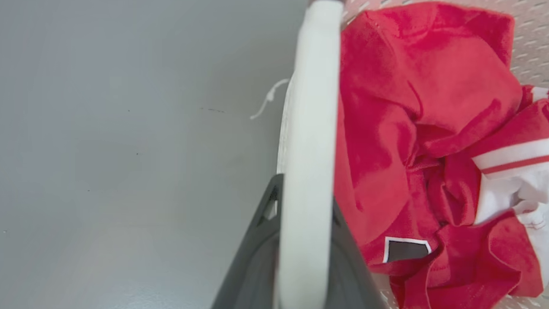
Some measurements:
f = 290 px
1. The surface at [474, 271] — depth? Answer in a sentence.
In camera coordinates, the surface at [474, 271] has a depth of 6.8 inches.
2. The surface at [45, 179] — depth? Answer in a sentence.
In camera coordinates, the surface at [45, 179] has a depth of 7.0 inches.
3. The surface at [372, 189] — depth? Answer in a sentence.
In camera coordinates, the surface at [372, 189] has a depth of 5.2 inches.
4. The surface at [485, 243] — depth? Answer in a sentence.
In camera coordinates, the surface at [485, 243] has a depth of 6.4 inches.
